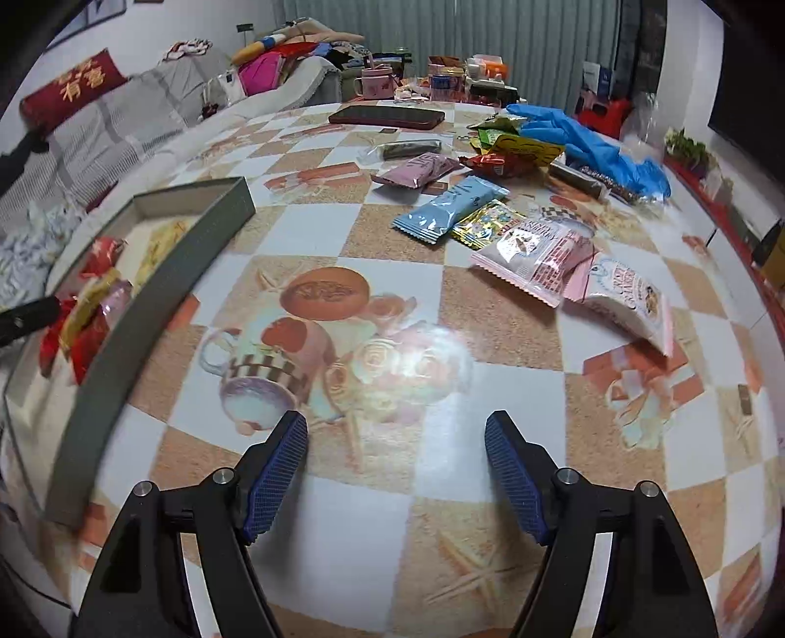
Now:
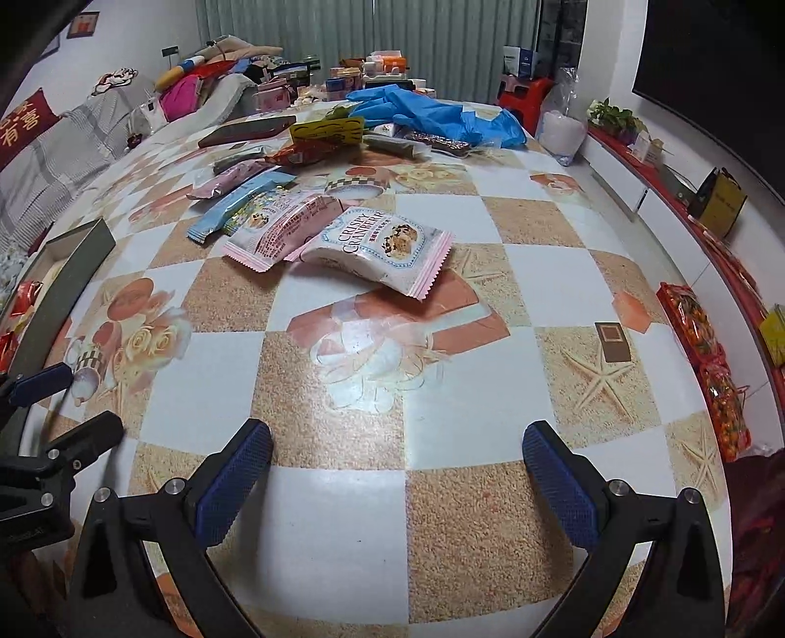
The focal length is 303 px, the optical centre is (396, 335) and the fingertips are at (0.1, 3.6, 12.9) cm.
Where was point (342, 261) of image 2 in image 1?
[614, 311]
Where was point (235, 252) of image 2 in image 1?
[502, 273]
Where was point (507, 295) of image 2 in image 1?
[698, 357]
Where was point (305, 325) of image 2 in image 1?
[596, 370]
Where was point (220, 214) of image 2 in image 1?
[447, 215]
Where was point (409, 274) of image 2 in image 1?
[661, 335]
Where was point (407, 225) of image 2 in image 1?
[650, 286]
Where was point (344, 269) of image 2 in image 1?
[610, 318]
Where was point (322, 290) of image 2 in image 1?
[595, 335]
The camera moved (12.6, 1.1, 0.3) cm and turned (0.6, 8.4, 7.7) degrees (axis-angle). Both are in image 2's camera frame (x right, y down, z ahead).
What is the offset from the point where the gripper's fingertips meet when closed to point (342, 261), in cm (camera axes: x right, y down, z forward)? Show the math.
Match in image 1: (614, 311)
Lens distortion: too large to triangulate
Estimated depth ≈ 14.5 cm
Right of the camera ≈ -2.7 cm
Down from the camera ≈ -3.7 cm
Offset = (right, down, depth) - fingertips = (-2.7, -3.7, 14.5) - (0.1, 3.6, 12.9) = (-2.8, -7.3, 1.6) cm
Would the fingertips close on that exact spot? no
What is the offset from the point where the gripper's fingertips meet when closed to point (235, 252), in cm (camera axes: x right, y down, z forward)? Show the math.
Match in image 1: (502, 273)
Lens distortion: too large to triangulate
Estimated depth ≈ 15.9 cm
Right of the camera ≈ -9.6 cm
Down from the camera ≈ -5.0 cm
Offset = (right, down, depth) - fingertips = (-9.6, -5.0, 15.9) - (0.1, 3.6, 12.9) = (-9.7, -8.6, 3.0) cm
Would the fingertips close on that exact spot? no
